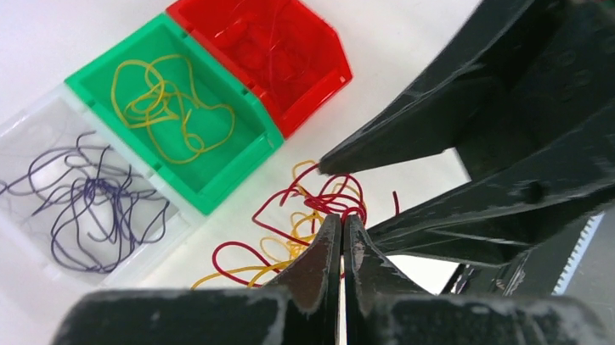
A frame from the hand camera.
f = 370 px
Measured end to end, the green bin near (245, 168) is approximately 18 centimeters.
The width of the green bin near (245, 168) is 12 centimeters.
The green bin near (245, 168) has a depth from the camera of 40 centimeters.
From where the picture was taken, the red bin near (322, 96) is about 44 centimeters away.
